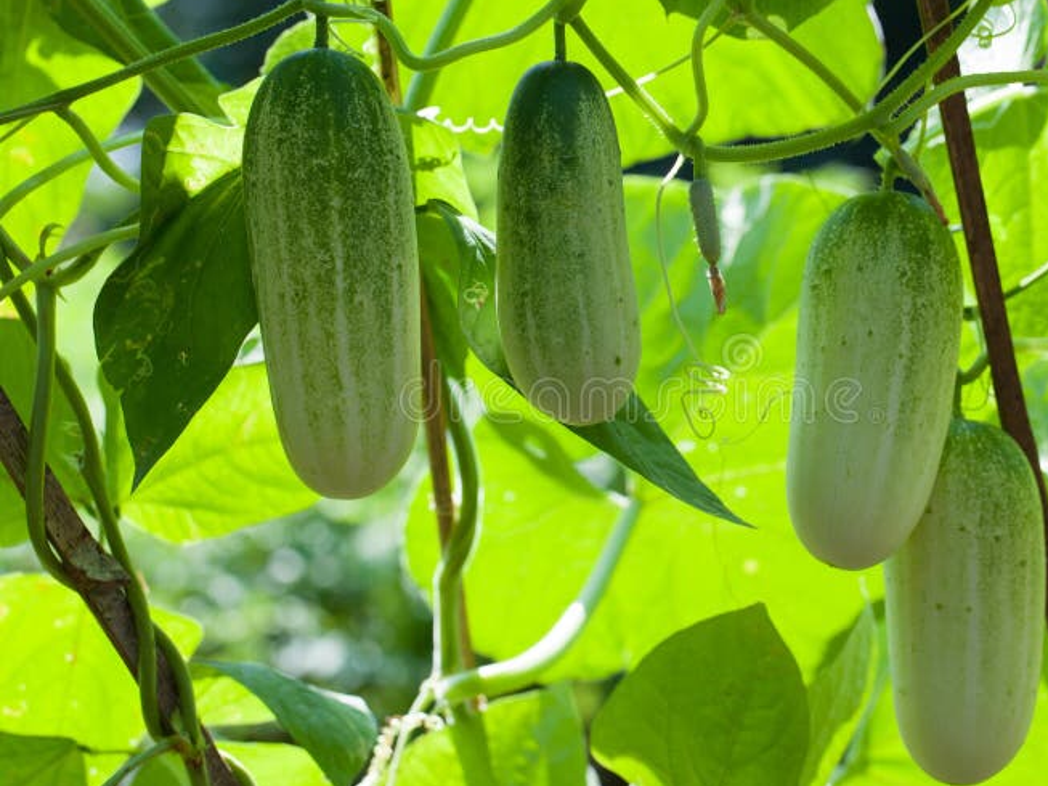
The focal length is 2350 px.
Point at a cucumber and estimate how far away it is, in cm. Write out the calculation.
Pixel: (333, 268)
Endpoints: (316, 50), (352, 496)
Apparent size = √((352 - 316)² + (496 - 50)²) = 447 px
Physical size ≈ 14.8 cm
Distance from the camera = focal length × physical size / apparent size = 2350 × 14.8 / 447 = 77.8 cm
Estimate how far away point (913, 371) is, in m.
0.831
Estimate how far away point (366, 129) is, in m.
0.788
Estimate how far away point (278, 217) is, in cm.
77.8
